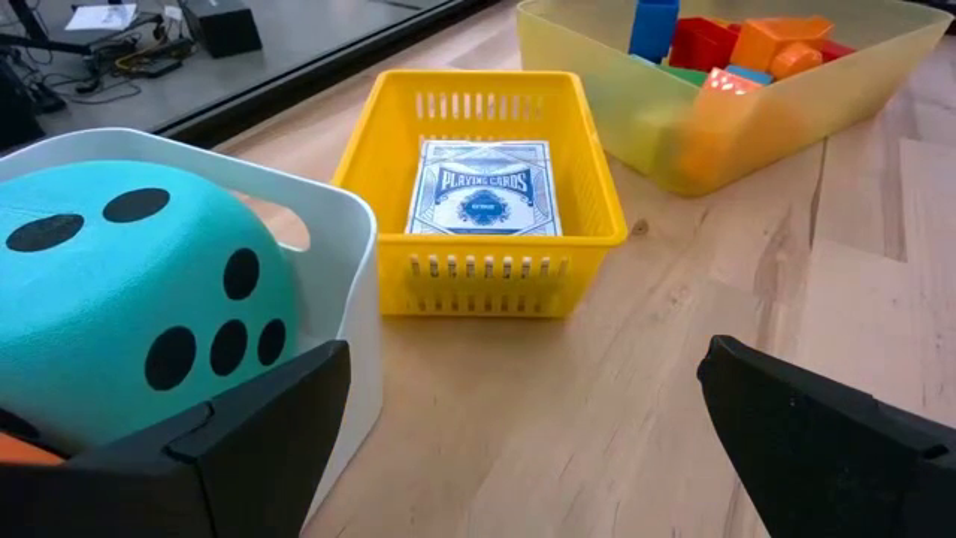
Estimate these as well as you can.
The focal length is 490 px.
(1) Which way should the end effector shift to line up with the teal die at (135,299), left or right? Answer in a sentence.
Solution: Horizontally, the teal die at (135,299) is offset from the gripper to the left.
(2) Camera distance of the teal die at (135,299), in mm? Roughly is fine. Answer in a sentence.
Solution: The teal die at (135,299) appears at a camera distance of 117 mm.
